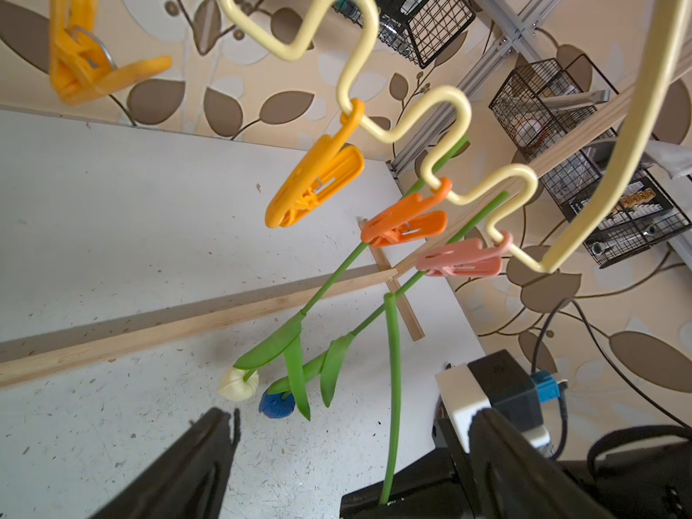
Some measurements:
[request] Looking at the wrist camera feed, what's the up/down separation between the orange clothespin seen at 329,166 and the gripper's pointing line (inches)?
[reply] 2.5 up
[request] Looking at the wrist camera feed, what's the up/down separation between the pink clothespin seen at 462,258 and the gripper's pointing line (inches)?
[reply] 0.5 up
[request] Where does the pink clothespin seen at 462,258 sit, left or right, with respect to the gripper?
[reply] right
[request] Advance the TCP 2 inches along its approach direction: would it remain short of the orange clothespin seen at 329,166?
[reply] yes
[request] is the orange clothespin seen at 329,166 on the gripper's right side
[reply] no
